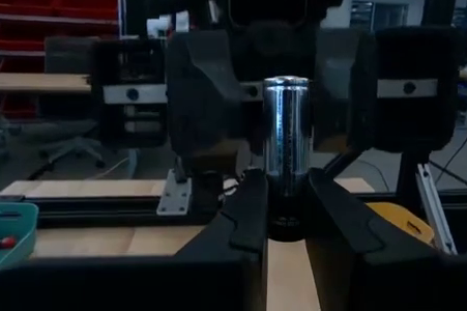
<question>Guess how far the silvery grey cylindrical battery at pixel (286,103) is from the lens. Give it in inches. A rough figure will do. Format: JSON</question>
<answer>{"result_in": 4}</answer>
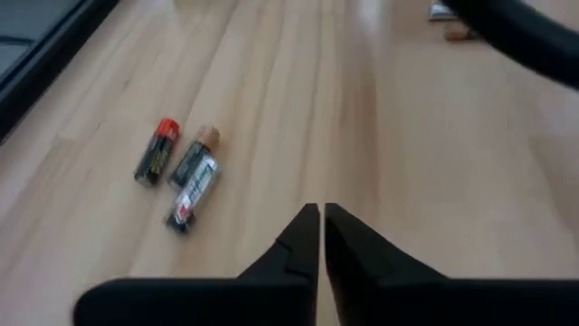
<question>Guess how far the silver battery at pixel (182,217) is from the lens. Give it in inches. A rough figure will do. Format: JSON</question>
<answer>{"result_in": 7}</answer>
